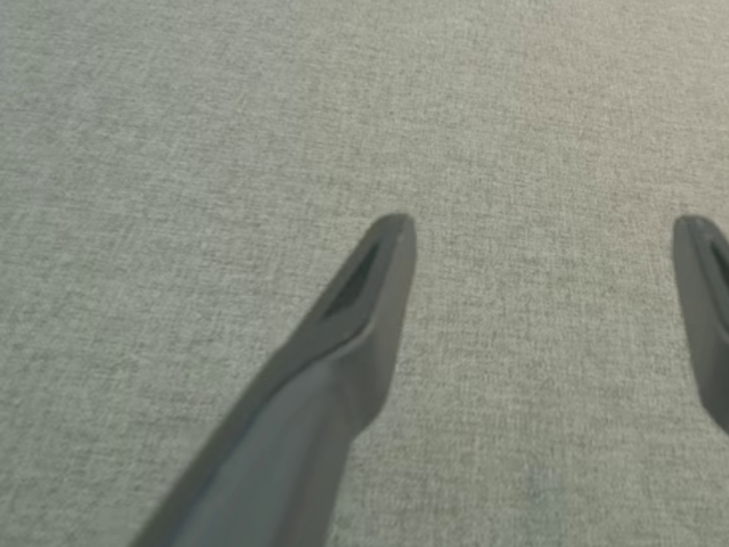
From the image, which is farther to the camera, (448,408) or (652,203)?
(652,203)

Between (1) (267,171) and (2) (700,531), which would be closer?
(2) (700,531)

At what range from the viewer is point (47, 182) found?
19.1 cm

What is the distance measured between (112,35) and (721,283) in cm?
21.5

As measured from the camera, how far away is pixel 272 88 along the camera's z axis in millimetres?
217

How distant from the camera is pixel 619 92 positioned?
223mm

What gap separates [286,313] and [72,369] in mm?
45

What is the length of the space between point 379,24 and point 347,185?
8.6 centimetres

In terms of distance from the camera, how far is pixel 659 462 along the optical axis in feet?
0.474

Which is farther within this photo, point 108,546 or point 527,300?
point 527,300

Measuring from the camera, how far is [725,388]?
78mm

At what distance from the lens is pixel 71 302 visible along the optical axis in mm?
169

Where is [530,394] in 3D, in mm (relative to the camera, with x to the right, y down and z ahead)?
(40, 29, 154)

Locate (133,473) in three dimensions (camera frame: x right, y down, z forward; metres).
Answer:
(-0.045, 0.040, 0.148)

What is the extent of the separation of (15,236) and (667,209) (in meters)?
0.178

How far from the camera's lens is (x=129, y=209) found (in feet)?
0.611

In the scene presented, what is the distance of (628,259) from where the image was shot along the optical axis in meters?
0.177

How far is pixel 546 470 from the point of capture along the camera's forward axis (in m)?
0.145

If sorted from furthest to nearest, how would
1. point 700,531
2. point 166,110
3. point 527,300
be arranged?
point 166,110
point 527,300
point 700,531

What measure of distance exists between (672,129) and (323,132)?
12.2cm

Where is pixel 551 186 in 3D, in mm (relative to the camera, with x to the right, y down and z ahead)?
(58, -26, 193)

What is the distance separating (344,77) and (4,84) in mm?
99

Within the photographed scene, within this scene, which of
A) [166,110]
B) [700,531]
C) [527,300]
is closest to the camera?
[700,531]
